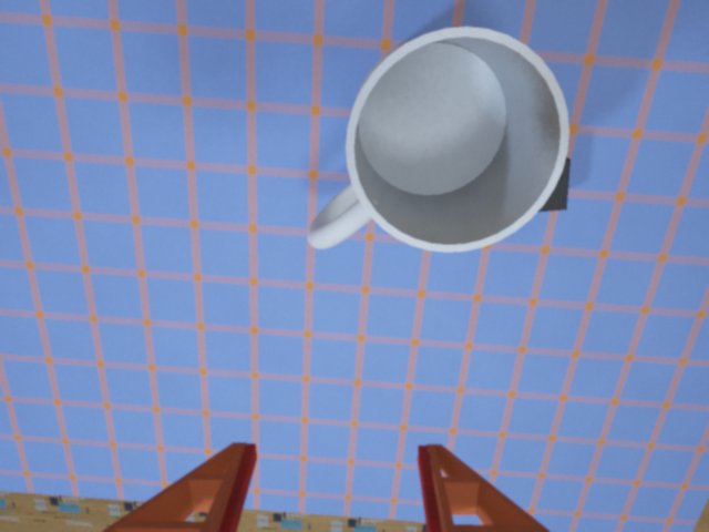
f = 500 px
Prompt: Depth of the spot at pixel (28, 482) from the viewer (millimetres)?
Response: 367 millimetres

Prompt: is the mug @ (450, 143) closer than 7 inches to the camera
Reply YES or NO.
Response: NO

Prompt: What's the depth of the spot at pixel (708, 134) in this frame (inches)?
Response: 10 inches

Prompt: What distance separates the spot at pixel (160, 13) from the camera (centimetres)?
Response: 24 centimetres

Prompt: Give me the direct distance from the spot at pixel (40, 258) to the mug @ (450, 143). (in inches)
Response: 10 inches

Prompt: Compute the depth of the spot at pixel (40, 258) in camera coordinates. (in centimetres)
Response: 30 centimetres

